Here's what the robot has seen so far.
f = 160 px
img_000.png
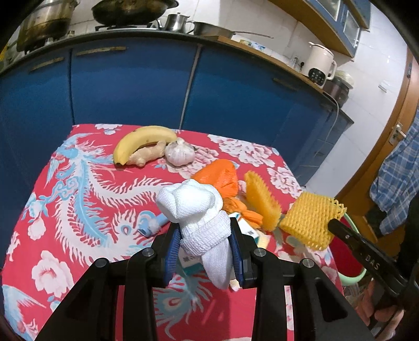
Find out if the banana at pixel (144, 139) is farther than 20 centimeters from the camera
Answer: yep
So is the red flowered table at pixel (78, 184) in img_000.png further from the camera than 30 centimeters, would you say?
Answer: nope
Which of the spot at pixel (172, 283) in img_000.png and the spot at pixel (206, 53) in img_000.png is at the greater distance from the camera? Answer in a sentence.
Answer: The spot at pixel (206, 53) in img_000.png is farther.
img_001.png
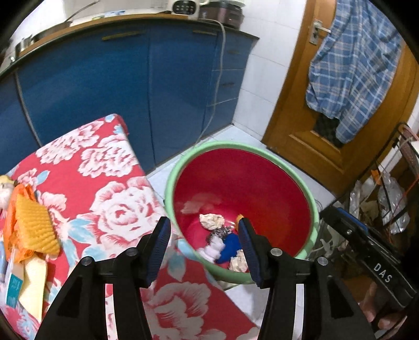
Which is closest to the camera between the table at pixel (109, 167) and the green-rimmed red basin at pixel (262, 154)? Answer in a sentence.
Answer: The table is nearer.
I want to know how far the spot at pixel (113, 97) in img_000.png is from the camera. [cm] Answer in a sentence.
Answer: The spot at pixel (113, 97) in img_000.png sits about 38 centimeters away.
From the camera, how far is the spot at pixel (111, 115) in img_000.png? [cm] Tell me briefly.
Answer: Looks like 41 centimeters.
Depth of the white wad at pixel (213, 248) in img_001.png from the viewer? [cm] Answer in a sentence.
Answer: It's about 37 centimeters away.
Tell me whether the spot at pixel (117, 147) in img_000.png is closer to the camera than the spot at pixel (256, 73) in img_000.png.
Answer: yep
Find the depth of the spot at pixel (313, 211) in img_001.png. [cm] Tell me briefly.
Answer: 21 centimeters, roughly.
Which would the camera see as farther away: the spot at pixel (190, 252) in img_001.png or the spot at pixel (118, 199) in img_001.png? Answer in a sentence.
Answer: The more distant is the spot at pixel (118, 199) in img_001.png.
